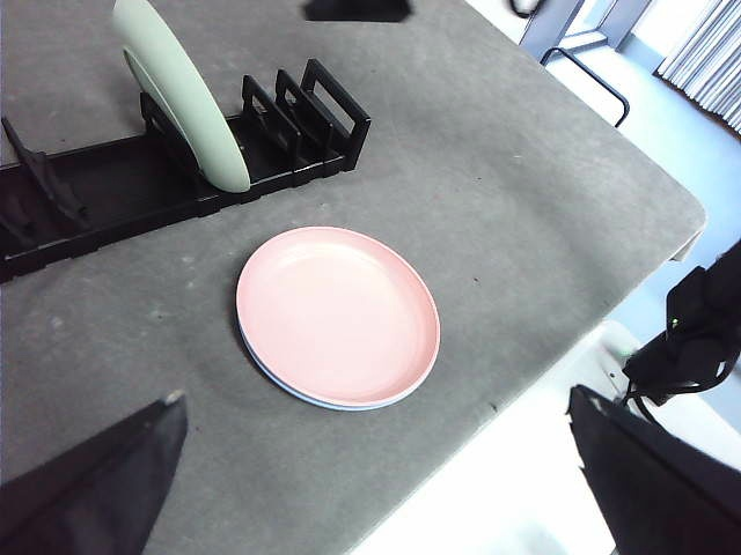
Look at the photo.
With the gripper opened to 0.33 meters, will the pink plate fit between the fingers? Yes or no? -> yes
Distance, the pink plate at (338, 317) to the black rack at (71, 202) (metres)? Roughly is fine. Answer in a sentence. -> The pink plate at (338, 317) and the black rack at (71, 202) are 0.28 meters apart.
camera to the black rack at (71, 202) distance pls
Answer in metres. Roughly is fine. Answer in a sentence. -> The black rack at (71, 202) has a depth from the camera of 0.50 meters.
